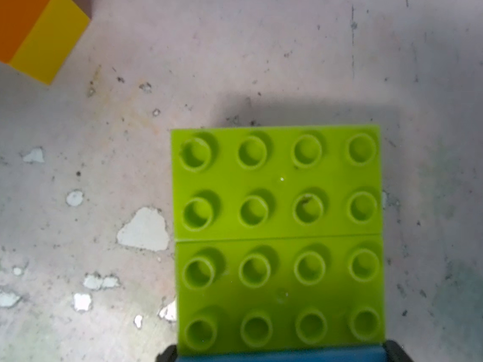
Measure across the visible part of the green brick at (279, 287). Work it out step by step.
Actual span: about 2.8 cm
Edges: (278, 239), (282, 349)
Span in the image = sqrt((282 - 278)^2 + (349 - 239)^2) = 110 px
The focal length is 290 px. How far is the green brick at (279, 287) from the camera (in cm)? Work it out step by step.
Distance = focal length * actual span / span in the image = 290 * 2.8 / 110 = 7.4 cm
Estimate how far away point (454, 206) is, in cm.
11.8
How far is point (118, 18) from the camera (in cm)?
11.0
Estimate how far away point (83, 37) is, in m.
0.11
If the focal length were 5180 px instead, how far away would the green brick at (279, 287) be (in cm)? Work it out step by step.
Distance = focal length * actual span / span in the image = 5180 * 2.8 / 110 = 131.9 cm
